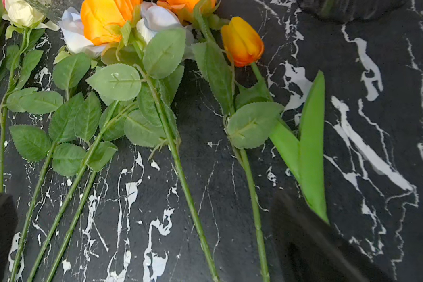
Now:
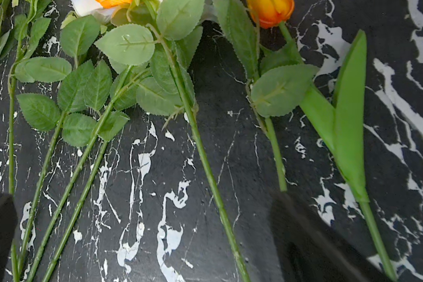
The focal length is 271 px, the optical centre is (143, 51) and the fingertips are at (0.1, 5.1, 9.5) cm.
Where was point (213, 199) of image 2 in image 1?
[195, 226]
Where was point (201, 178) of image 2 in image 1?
[184, 206]
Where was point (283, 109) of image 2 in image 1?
[255, 142]
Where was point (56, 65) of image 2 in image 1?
[48, 98]
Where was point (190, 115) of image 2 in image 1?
[174, 148]
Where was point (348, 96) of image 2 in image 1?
[310, 130]
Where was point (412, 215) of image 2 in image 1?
[366, 237]
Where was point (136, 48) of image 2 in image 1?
[124, 85]
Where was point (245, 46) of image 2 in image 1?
[221, 85]
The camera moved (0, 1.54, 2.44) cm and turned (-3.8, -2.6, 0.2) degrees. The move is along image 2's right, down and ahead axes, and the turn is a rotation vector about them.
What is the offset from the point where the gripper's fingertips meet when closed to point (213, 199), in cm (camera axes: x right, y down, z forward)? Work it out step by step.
Match in image 1: (195, 226)
Lens distortion: small
Corrected for the turn = (195, 226) rotated by (3.8, 2.6, -0.2) degrees = (206, 203)
Parallax in x = 206 - 213 = -7 px, too small to triangulate
Depth ≈ 22.6 cm
Right of the camera ≈ 5.9 cm
Down from the camera ≈ 11.5 cm
Offset = (right, down, depth) - fingertips = (5.9, 11.5, 22.6) - (0.1, 5.1, 9.5) = (5.8, 6.4, 13.1) cm
If I closed now, would that point be between the fingertips? no
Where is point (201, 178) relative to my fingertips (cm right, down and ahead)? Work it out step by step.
Match in image 1: (184, 206)
Lens distortion: small
Corrected for the turn = (184, 206) rotated by (3.8, 2.6, -0.2) degrees = (196, 184)
Parallax in y = 184 - 178 = 6 px, too small to triangulate
Depth ≈ 23.5 cm
Right of the camera ≈ 5.1 cm
Down from the camera ≈ 10.3 cm
Offset = (right, down, depth) - fingertips = (5.1, 10.3, 23.5) - (0.1, 5.1, 9.5) = (5.0, 5.2, 14.0) cm
If I closed now, would that point be between the fingertips? no
